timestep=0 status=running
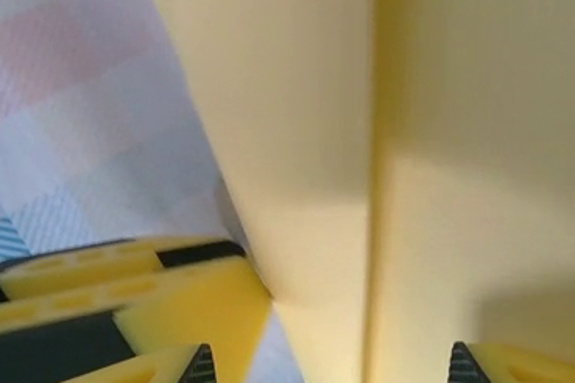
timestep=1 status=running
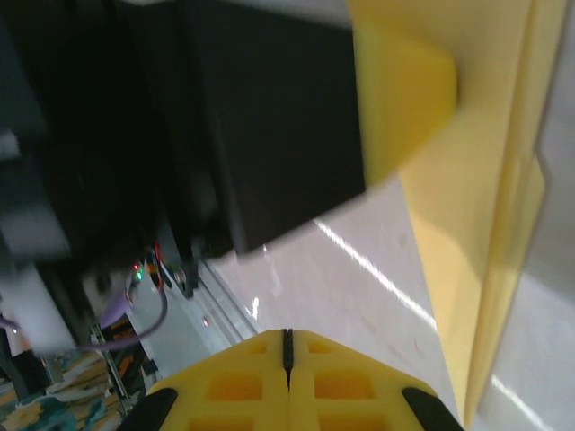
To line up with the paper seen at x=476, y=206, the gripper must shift right.
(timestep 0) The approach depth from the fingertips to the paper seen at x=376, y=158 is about 2.1 centimeters.
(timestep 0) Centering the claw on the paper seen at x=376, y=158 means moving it 0.7 centimeters right and 2.6 centimeters up.
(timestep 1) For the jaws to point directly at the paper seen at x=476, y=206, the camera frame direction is up.
